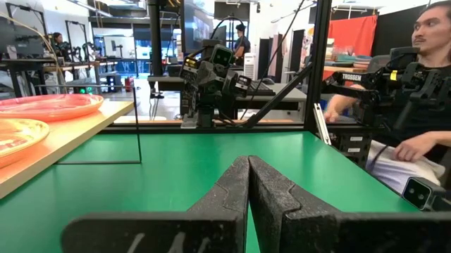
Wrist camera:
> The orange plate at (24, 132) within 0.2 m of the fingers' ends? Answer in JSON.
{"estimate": false}
